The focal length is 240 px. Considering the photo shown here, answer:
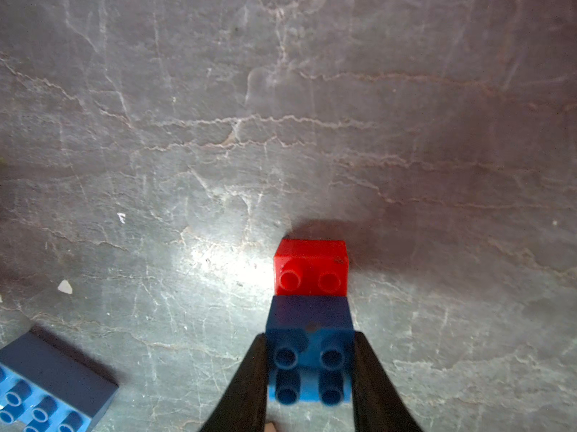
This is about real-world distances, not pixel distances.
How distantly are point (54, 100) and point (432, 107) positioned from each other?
172 millimetres

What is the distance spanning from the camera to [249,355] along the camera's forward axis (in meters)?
0.082

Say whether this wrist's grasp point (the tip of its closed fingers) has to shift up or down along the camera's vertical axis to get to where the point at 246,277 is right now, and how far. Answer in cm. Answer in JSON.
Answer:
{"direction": "up", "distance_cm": 1.9}

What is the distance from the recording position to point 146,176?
124 mm

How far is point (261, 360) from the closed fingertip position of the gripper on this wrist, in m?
0.022

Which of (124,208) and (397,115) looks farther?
(124,208)

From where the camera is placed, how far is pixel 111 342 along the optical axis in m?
0.156

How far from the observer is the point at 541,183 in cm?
9.7

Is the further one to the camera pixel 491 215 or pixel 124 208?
pixel 124 208

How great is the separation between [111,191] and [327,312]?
0.393 feet

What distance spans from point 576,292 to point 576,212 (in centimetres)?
3.8

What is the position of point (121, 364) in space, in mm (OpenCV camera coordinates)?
(-103, 86, 159)

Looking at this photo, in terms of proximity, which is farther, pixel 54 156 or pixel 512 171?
pixel 54 156

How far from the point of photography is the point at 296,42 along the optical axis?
9.9cm

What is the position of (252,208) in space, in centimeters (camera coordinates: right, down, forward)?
(-1.7, -0.4, 12.0)

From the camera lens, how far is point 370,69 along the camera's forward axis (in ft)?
0.318

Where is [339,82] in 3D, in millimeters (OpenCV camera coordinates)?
(21, -52, 100)

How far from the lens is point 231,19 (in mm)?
101

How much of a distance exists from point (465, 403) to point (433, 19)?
0.586 ft

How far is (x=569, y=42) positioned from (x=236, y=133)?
0.136 m

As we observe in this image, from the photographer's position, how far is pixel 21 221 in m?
0.142

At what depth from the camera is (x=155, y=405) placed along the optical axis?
0.164 meters

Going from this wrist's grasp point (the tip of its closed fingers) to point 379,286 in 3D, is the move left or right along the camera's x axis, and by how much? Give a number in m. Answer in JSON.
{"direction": "right", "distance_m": 0.039}

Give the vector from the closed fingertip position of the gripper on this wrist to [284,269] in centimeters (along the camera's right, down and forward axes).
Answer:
(-0.8, -2.9, 0.4)

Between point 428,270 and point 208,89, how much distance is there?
0.129 m
